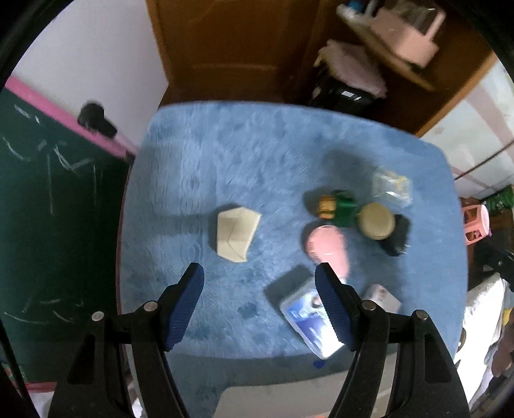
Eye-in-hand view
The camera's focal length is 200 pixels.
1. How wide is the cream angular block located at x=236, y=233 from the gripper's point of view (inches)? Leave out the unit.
1.6
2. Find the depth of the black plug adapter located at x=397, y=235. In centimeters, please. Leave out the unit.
22.5
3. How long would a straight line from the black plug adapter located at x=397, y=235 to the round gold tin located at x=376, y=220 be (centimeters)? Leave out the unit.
4.1
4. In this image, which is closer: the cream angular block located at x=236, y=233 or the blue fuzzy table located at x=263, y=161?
cream angular block
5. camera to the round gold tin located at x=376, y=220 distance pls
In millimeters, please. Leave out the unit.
233
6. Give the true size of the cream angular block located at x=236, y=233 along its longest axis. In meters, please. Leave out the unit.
0.059
